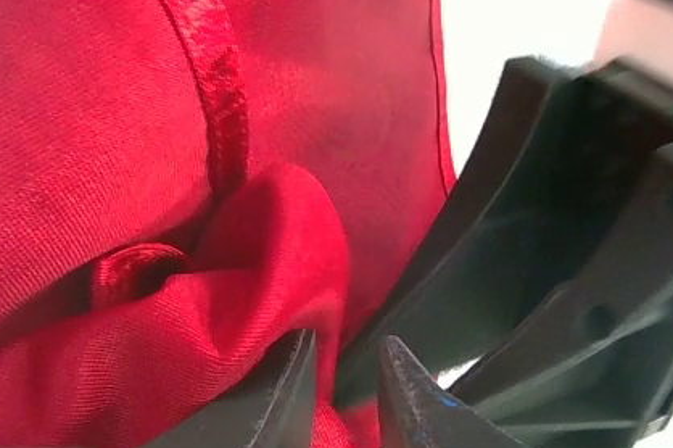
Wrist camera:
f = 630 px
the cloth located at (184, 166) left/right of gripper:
left
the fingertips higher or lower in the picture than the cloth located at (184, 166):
lower
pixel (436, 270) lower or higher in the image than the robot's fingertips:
higher
